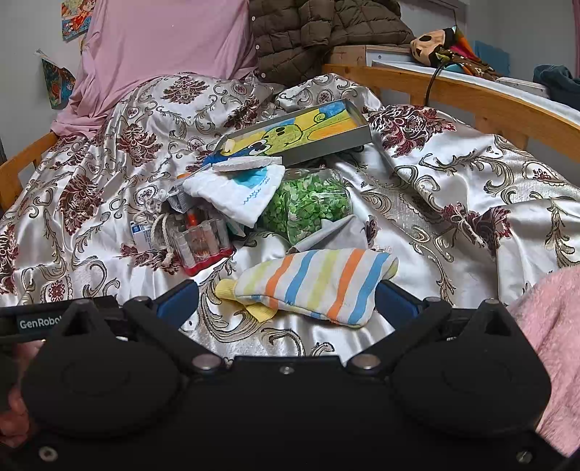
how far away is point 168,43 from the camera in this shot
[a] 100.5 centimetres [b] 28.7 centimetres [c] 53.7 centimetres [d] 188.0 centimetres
a
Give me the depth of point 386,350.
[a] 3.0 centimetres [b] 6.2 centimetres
b
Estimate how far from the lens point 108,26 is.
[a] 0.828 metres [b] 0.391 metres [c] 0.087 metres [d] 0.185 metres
a
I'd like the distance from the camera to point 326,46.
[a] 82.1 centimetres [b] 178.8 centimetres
a
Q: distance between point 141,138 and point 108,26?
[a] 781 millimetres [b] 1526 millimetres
a
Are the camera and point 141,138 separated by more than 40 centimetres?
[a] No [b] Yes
b
